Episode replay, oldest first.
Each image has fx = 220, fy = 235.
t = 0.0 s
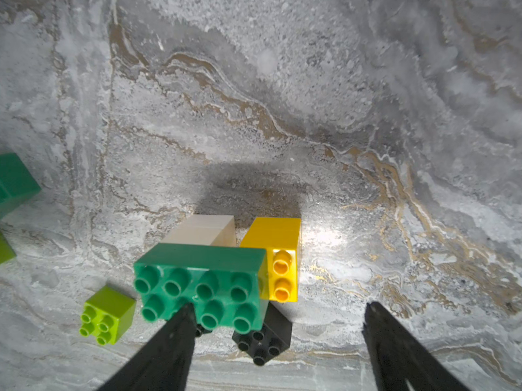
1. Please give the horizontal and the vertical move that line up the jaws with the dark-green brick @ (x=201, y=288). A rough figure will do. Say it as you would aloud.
Four centimetres to the left, zero centimetres up.
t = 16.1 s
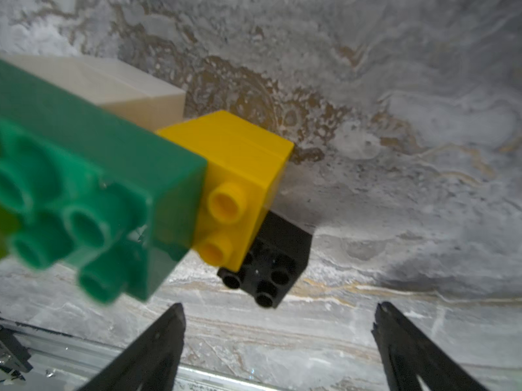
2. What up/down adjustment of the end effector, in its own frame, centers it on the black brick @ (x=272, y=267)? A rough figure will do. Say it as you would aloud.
Two centimetres up.
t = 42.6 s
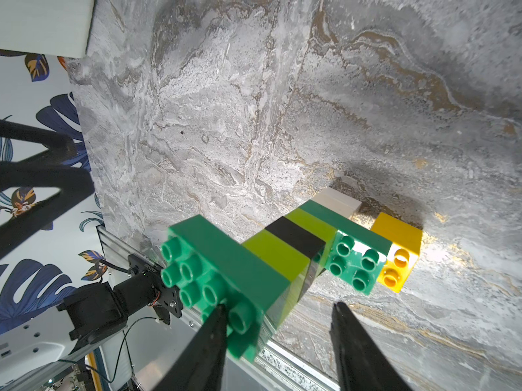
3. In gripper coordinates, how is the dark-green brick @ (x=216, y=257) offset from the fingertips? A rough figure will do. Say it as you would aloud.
Three centimetres to the left, two centimetres up, one centimetre forward.
